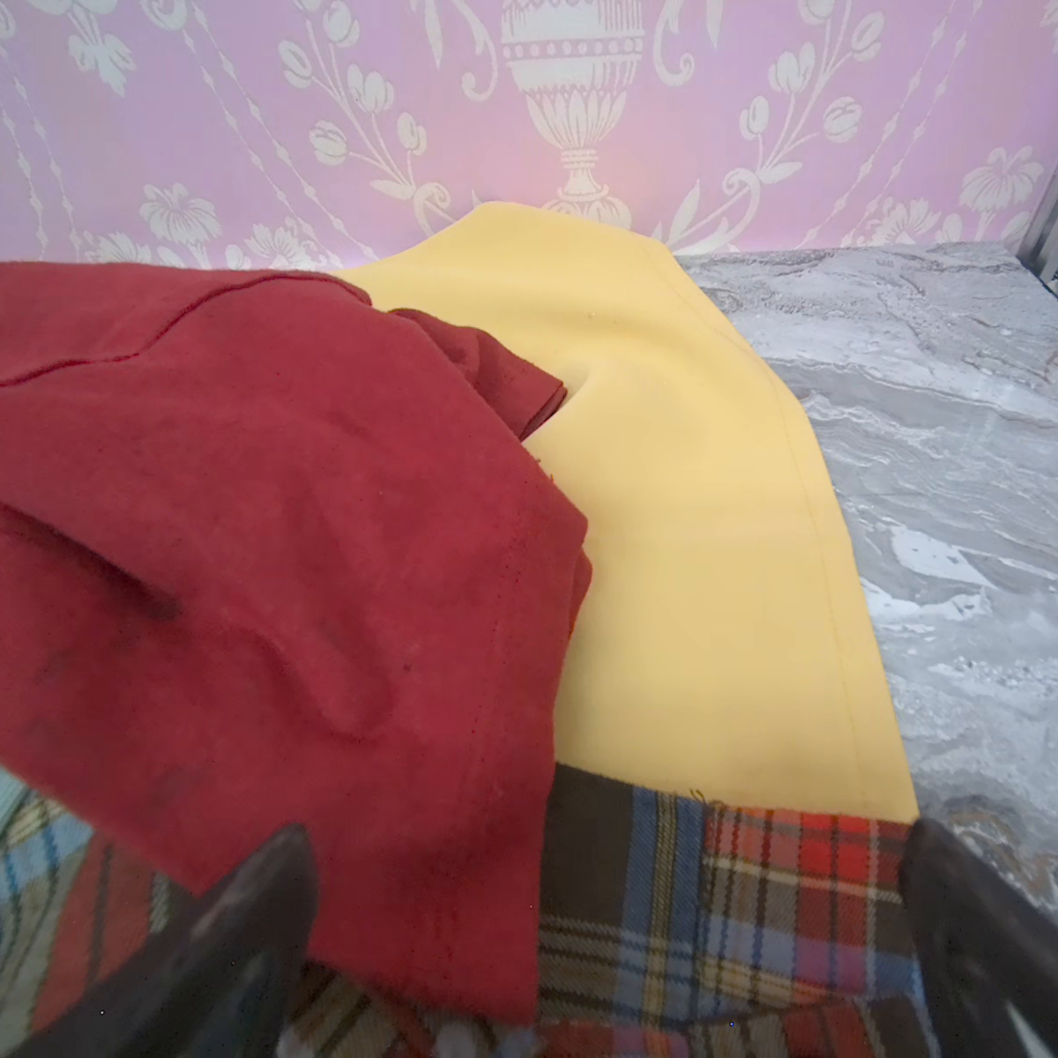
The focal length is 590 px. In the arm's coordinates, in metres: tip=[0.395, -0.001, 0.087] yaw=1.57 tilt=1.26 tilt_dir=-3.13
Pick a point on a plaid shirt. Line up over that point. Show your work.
Plaid shirt: pixel (724, 927)
Spot straight below the gripper: (607, 957)
Gap right in the picture ≈ 0.028 m
Gap up in the picture ≈ 0.004 m
Picture right, in the arm's axes = (cos(yaw), sin(yaw)) = (cos(1.57), sin(1.57)) = (0.001, 1.000)
Picture up, in the arm's axes = (-sin(yaw), cos(yaw)) = (-1.000, 0.001)
Move = gap right * picture right + gap up * picture up = 0.028 * (0.001, 1.000) + 0.004 * (-1.000, 0.001) = (-0.004, 0.028) m
Target = tip + move = (0.395, -0.001) + (-0.004, 0.028) = (0.391, 0.027) m
Distance to move = sqrt((-0.004)^2 + 0.028^2) = 0.028 m
Lined up to begin with (within 0.02 m)? 0.028 >= 0.02, so no
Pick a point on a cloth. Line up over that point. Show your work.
Cloth: pixel (166, 519)
Spot straight below the gripper: (607, 957)
Gap right in the picture ≈ -0.091 m
Gap up in the picture ≈ 0.059 m
Picture right, in the arm's axes = (cos(yaw), sin(yaw)) = (cos(1.57), sin(1.57)) = (0.001, 1.000)
Picture up, in the arm's axes = (-sin(yaw), cos(yaw)) = (-1.000, 0.001)
Move = gap right * picture right + gap up * picture up = -0.091 * (0.001, 1.000) + 0.059 * (-1.000, 0.001) = (-0.059, -0.091) m
Target = tip + move = (0.395, -0.001) + (-0.059, -0.091) = (0.336, -0.092) m
Distance to move = sqrt((-0.059)^2 + (-0.091)^2) = 0.108 m
Lined up to begin with (within 0.02 m)? 0.108 >= 0.02, so no
